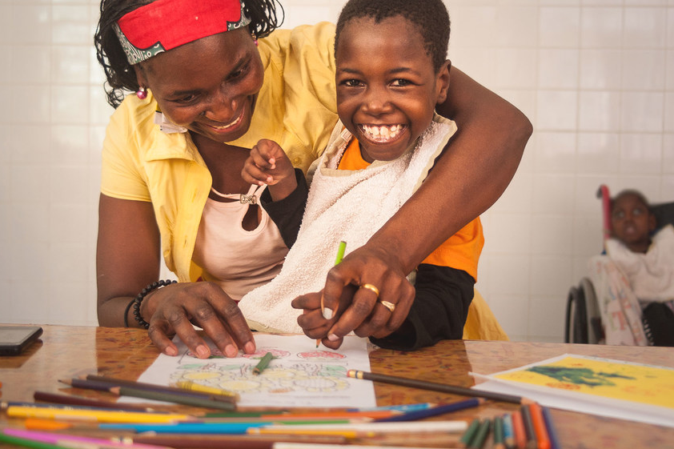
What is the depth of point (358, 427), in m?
0.562
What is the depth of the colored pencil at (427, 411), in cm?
61.0
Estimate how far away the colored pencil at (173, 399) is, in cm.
63.9
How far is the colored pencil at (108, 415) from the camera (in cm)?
58.5
